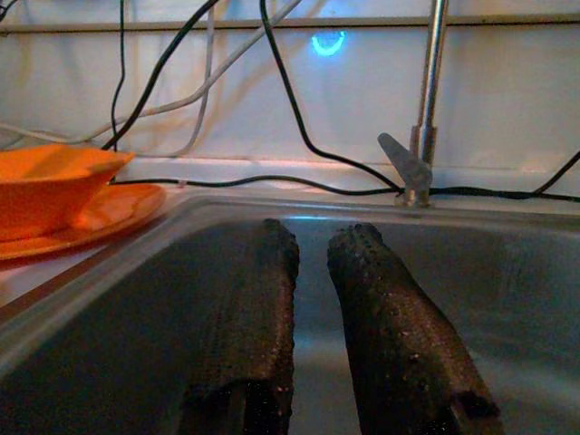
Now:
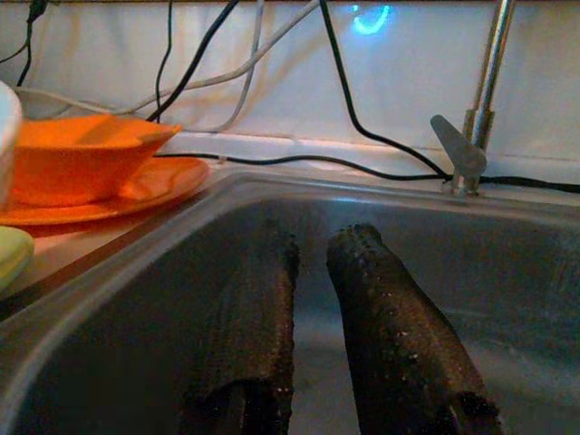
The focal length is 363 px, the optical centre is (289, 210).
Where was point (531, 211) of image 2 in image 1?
[477, 218]
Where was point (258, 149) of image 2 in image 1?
[218, 172]
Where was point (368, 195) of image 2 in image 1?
[325, 211]
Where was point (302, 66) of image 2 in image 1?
[256, 90]
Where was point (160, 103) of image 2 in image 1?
[116, 131]
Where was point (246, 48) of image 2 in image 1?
[200, 74]
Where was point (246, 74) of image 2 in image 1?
[200, 99]
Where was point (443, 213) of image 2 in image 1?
[397, 225]
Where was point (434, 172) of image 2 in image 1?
[387, 186]
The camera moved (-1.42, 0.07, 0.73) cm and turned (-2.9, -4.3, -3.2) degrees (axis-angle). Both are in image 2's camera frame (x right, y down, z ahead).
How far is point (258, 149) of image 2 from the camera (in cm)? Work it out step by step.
Same point in image 1: (218, 172)
Lens distortion: small
Corrected for the turn = (218, 172) rotated by (2.9, 4.3, 3.2) degrees = (248, 151)
Disparity in x = 248 − 258 = -10 px
Pixels from centre = 248 − 289 = -41 px
Depth = (focal length × move right − pixels from centre × move ahead) / disparity = (363 × (-1.42) − (-41) × 0.73) / (-10) = (-515.46 − (-29.93)) / (-10) = -485.53 / (-10) = 48.6 cm
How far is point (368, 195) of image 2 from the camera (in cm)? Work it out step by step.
Same point in image 1: (325, 211)
Lens distortion: small
Corrected for the turn = (325, 211) rotated by (2.9, 4.3, 3.2) degrees = (353, 195)
Disparity in x = 353 − 368 = -15 px
Pixels from centre = 353 − 289 = 64 px
Depth = (focal length × move right − pixels from centre × move ahead) / disparity = (363 × (-1.42) − 64 × 0.73) / (-15) = (-515.46 − 46.72) / (-15) = -562.18 / (-15) = 37.5 cm
